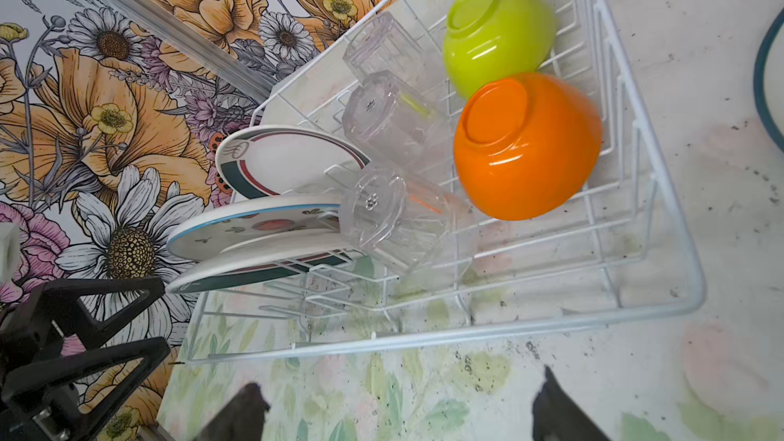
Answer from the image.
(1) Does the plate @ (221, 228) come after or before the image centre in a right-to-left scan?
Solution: After.
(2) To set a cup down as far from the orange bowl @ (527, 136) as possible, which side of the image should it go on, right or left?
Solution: Left.
